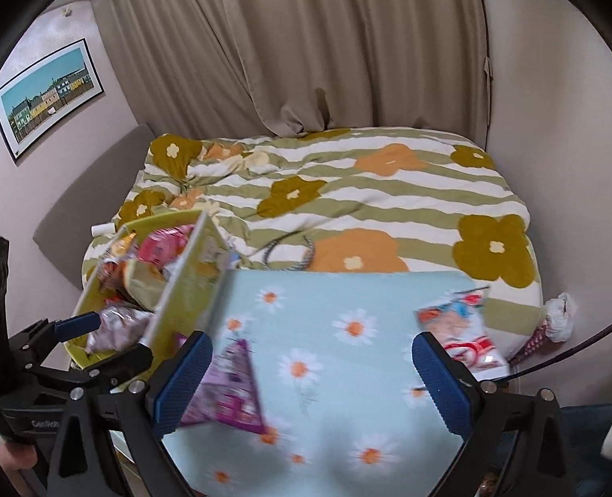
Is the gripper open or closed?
The gripper is open.
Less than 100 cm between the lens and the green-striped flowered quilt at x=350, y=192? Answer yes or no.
yes
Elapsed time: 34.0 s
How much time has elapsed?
The elapsed time is 34.0 seconds.
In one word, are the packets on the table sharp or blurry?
Blurry
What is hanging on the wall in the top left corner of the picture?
A framed picture of houses
